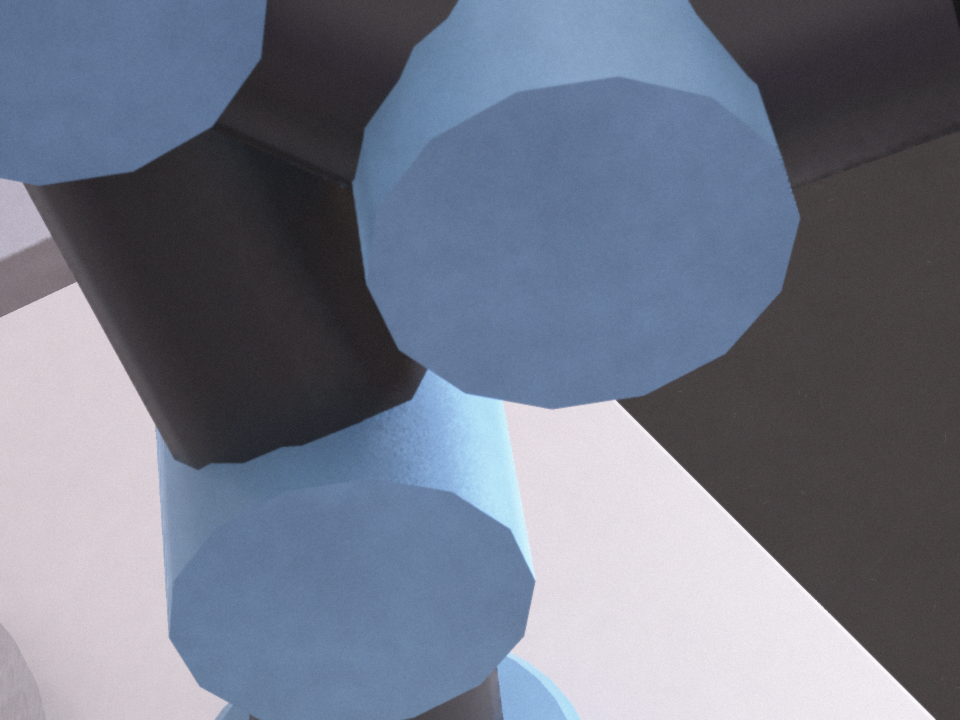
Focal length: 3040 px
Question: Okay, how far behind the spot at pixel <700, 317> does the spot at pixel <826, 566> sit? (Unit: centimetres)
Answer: Around 142.0 centimeters deeper.

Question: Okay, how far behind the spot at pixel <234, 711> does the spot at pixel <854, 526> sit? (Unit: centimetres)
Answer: Around 124.1 centimeters deeper.

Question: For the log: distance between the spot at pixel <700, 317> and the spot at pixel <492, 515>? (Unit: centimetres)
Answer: I get 8.7 centimeters.

